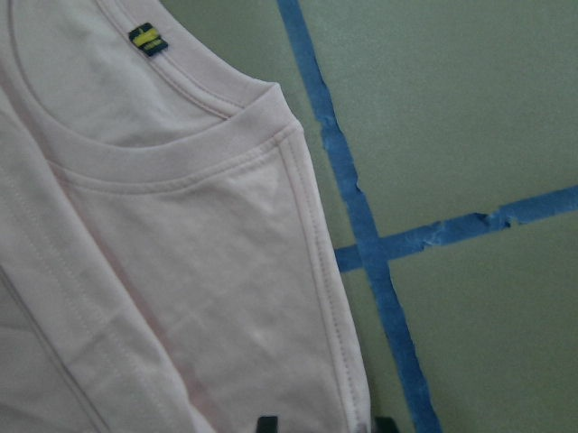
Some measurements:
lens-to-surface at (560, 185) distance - 0.178 meters
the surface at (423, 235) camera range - 0.172 meters
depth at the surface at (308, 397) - 0.156 meters
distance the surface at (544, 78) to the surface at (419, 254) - 0.104 meters
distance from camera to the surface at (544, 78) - 0.191 meters
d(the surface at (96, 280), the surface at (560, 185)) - 0.197 meters
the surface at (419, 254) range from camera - 0.170 meters
